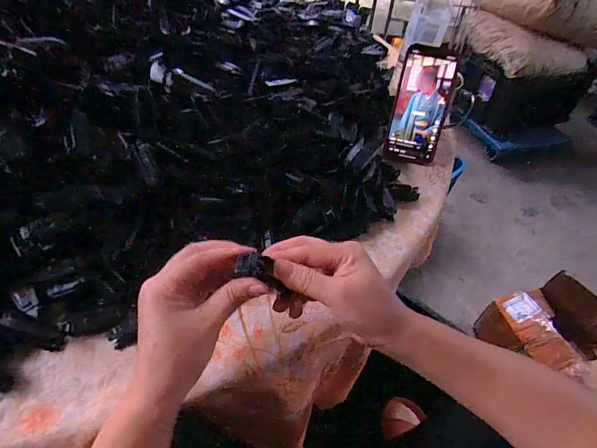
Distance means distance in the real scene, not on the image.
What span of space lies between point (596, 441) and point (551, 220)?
1.281 m

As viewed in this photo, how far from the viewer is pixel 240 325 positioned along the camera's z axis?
33.8cm

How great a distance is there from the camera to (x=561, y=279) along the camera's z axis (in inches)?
36.32

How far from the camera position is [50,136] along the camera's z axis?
0.331 metres

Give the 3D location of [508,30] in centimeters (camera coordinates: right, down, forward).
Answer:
(76.6, -70.4, 123.2)

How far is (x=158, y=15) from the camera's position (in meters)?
0.438

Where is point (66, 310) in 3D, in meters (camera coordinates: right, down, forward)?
(-0.202, 0.076, 0.319)

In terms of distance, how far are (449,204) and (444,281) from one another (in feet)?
1.170

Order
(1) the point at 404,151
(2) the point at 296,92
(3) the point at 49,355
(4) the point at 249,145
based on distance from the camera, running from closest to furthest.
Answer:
1. (3) the point at 49,355
2. (4) the point at 249,145
3. (2) the point at 296,92
4. (1) the point at 404,151

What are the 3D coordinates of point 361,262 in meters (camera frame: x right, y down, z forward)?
(0.050, 0.030, 0.268)

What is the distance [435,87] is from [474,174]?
1.140 metres

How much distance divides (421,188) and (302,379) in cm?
29.2

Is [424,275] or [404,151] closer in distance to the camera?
[404,151]

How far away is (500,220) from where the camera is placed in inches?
53.05

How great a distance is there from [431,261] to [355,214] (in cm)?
101.6

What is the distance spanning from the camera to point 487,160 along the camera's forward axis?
4.798 ft

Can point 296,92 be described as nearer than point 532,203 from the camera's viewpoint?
Yes

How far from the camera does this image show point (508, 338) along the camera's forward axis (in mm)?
948

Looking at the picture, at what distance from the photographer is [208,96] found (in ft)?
1.334

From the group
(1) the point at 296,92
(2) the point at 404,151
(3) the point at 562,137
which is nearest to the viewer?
(1) the point at 296,92

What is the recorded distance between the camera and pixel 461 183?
1477mm

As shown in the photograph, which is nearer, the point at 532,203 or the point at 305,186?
the point at 305,186

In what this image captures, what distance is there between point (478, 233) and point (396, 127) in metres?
1.016
